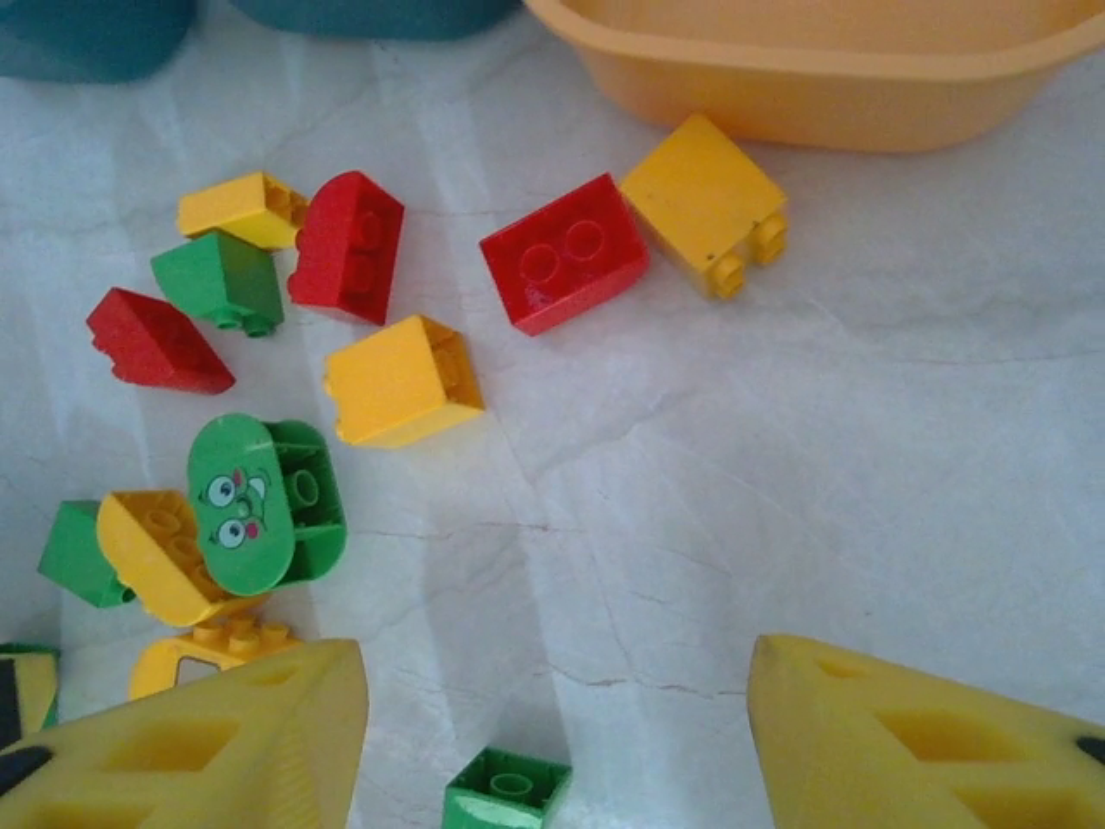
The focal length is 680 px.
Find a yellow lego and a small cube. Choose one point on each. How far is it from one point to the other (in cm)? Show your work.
Yellow lego: pixel (712, 208), depth ≈ 19.2 cm
Small cube: pixel (254, 206), depth ≈ 24.0 cm
Difference across the image ≈ 15.2 cm
Depth difference = 24.0 - 19.2 = 4.8 cm
Straight-line distance = √(difference across the image² + depth difference²) = √(15.2² + 4.8²) = 15.9 cm
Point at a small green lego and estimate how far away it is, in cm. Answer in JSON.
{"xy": [263, 487], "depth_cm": 22.9}
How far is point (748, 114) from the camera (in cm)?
19.2
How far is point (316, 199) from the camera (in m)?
0.233
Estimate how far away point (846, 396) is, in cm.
20.6
